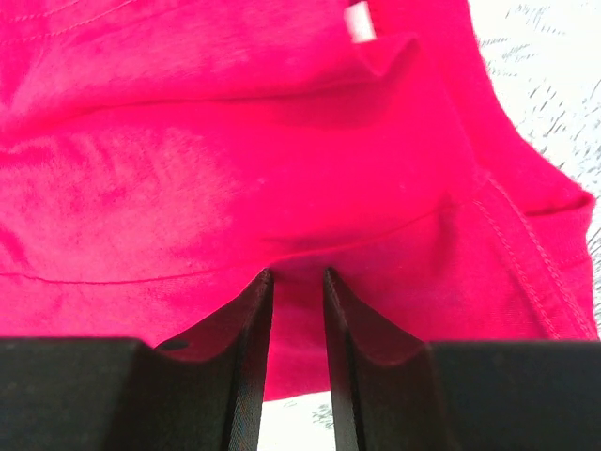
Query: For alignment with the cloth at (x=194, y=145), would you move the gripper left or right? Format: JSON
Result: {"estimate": "left"}
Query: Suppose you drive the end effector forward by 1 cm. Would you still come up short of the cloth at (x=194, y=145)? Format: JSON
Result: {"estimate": true}
